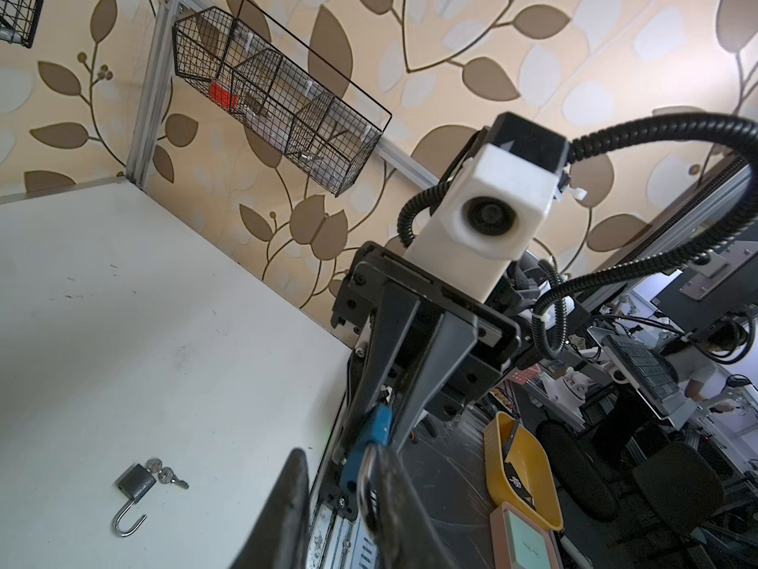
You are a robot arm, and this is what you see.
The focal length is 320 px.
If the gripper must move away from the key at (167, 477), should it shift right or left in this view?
right

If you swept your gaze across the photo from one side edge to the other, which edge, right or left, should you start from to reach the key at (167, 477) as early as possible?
left

